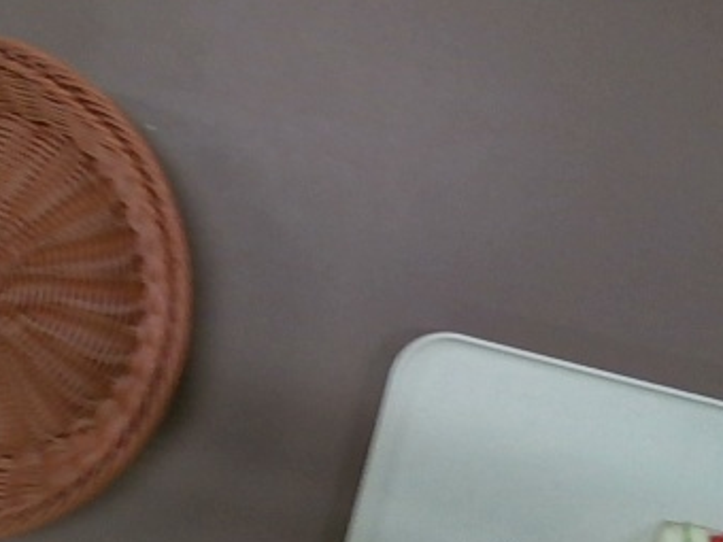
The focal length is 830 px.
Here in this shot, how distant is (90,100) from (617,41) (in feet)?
1.014

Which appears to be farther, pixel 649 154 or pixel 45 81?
pixel 649 154

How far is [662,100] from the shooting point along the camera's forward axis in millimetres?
508

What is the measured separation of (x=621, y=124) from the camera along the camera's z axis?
50.8 centimetres

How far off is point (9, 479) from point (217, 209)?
0.677ft

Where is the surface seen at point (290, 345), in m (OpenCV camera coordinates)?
(-0.045, 0.046, 0.506)

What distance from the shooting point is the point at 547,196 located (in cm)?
50.8

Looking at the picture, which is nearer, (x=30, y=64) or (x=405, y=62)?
(x=30, y=64)

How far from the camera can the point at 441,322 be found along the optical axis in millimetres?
509

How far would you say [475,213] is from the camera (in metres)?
0.507

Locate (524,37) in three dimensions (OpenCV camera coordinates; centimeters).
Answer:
(9.6, -13.9, 50.5)

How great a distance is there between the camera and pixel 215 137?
1.645ft

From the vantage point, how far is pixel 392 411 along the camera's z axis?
1.655 feet

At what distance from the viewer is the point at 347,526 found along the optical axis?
51.1 cm

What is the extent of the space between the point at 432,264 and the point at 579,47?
155 millimetres

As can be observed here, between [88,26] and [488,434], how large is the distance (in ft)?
1.149
